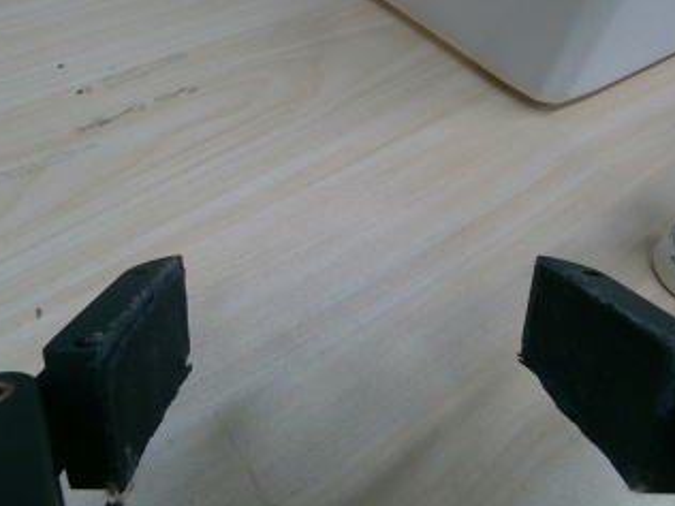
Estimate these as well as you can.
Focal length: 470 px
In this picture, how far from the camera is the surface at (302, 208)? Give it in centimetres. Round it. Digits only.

16

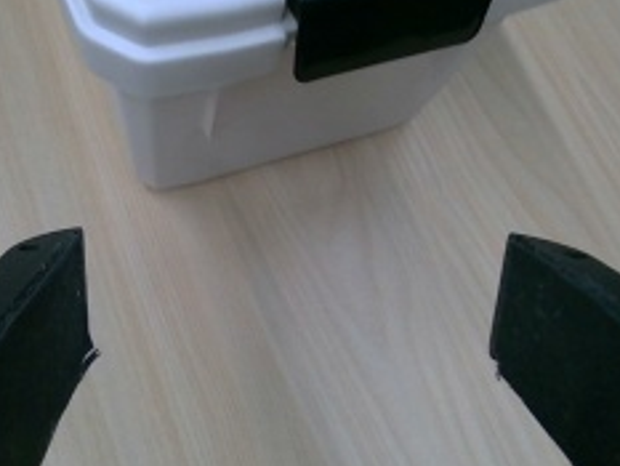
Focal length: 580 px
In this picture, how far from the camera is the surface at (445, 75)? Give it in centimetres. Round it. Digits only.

27

